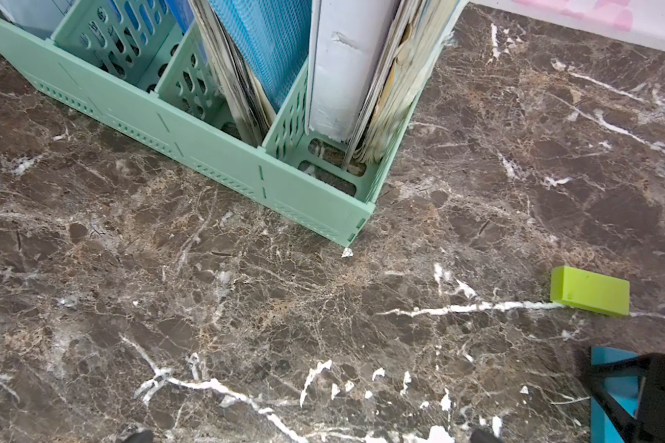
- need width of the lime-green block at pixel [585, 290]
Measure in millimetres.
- About 32 mm across.
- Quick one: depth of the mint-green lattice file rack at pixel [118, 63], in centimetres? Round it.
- Roughly 28 cm from the viewpoint.
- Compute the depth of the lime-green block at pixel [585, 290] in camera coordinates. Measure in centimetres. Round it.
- Close to 29 cm.
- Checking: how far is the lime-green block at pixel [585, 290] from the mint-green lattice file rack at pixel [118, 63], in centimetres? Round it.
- Roughly 45 cm.
